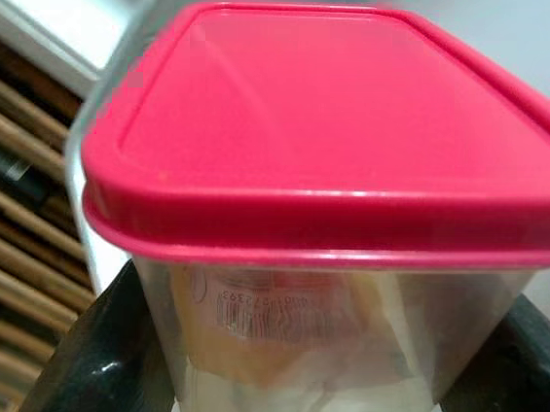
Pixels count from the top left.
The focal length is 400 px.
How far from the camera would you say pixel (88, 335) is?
around 0.059 meters
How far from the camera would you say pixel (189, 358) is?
around 0.066 meters
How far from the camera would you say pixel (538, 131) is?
around 0.057 meters
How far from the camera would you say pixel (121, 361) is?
around 0.057 meters
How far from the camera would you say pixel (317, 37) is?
around 0.078 meters
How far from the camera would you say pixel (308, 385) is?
around 0.072 meters
